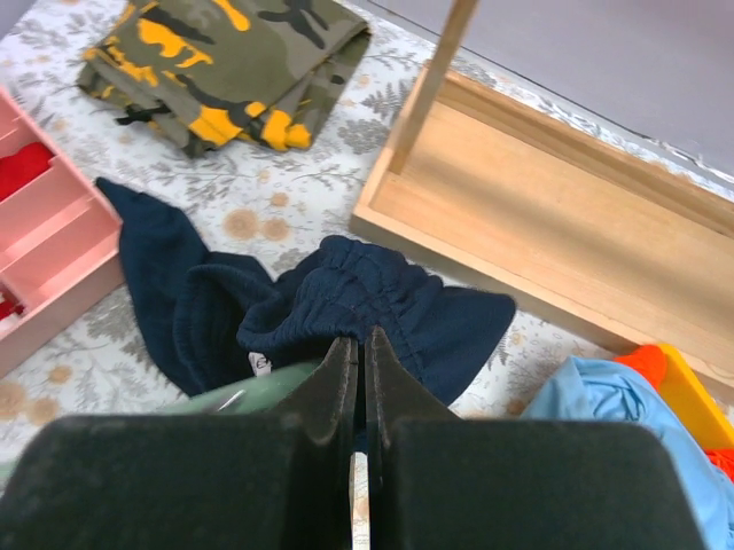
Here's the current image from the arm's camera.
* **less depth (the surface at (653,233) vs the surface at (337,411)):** surface at (337,411)
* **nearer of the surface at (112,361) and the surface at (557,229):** surface at (112,361)
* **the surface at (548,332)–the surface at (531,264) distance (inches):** 3
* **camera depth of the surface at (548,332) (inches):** 22
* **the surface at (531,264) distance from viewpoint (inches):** 22
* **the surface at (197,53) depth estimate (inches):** 22
